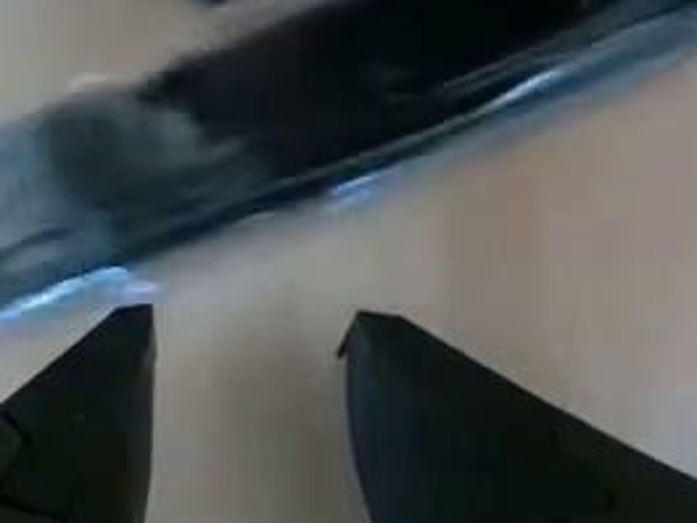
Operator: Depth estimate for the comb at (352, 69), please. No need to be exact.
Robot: 0.12 m
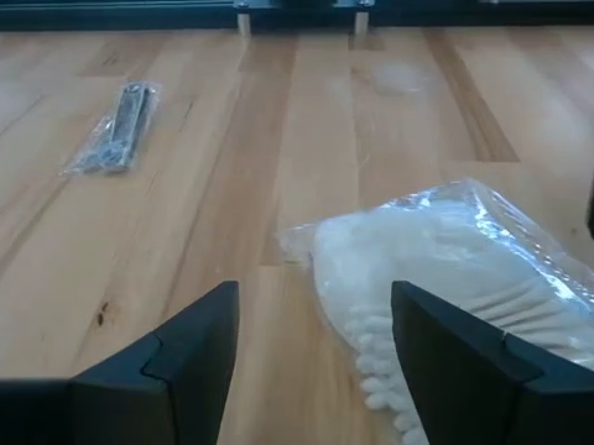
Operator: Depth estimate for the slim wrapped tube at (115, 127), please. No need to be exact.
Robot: 0.24 m
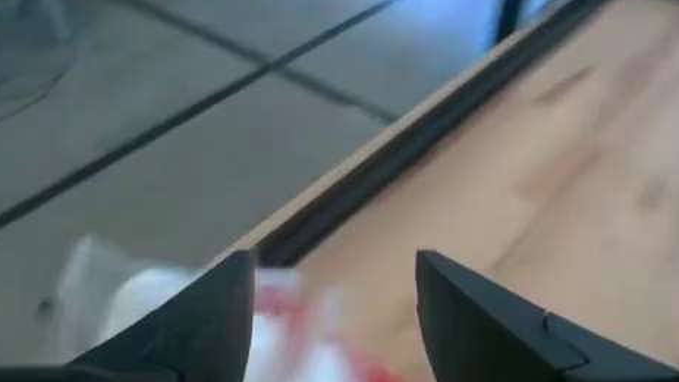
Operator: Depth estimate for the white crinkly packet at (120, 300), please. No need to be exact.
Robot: 0.17 m
